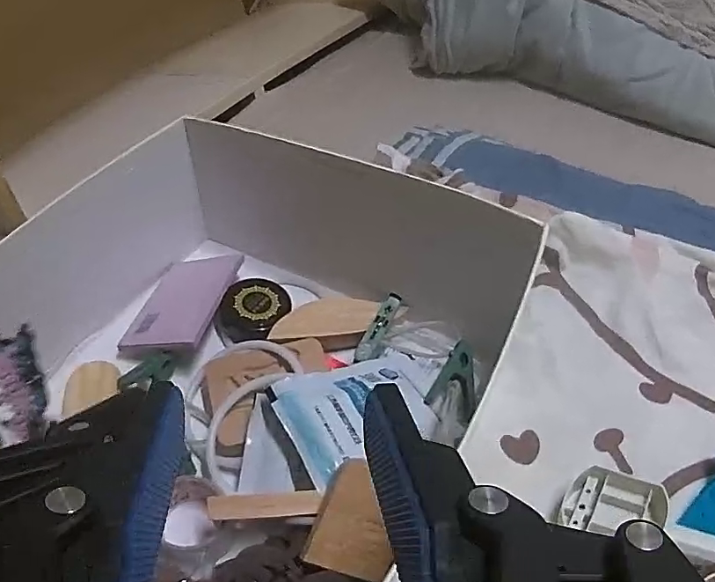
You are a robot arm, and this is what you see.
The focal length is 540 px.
Q: Say the depth of the surface at [242, 475]. Use centimetres. A rough figure will do.
A: 27 cm
Q: What depth would a depth sensor at the camera report for the surface at [336, 160] (centimetres)? A rough figure will do.
A: 32 cm
Q: Depth estimate for the surface at [159, 217], please. Use centimetres. A rough figure will do.
A: 37 cm
Q: Which has more distance from the camera: the surface at [425, 527] or the surface at [326, 223]?
A: the surface at [326, 223]
Q: How long would a straight line from the surface at [425, 527] to the surface at [326, 223] be (centimetres)? A rough figure will do.
A: 29 cm
Q: Tell me how far into the scene the surface at [605, 246] sits, measured from the camera. Use centimetres. A rough figure will do.
A: 39 cm
Q: Estimate how far from the lens the surface at [263, 318] is. Use centimetres. A rough figure will do.
A: 35 cm
Q: Give me the direct distance from the surface at [336, 160] to the surface at [242, 475]. Use centimetres. A rough figure will do.
A: 19 cm
